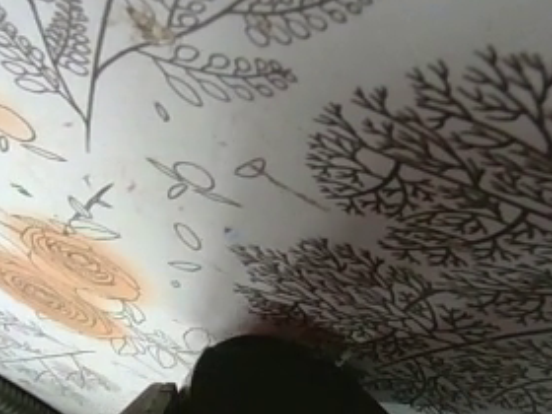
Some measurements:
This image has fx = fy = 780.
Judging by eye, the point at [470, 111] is 2.7 inches from the camera.
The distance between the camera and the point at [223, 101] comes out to 3.3 inches.
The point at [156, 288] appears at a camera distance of 5.7 inches.
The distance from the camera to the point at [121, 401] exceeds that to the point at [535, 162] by 8.0 inches.
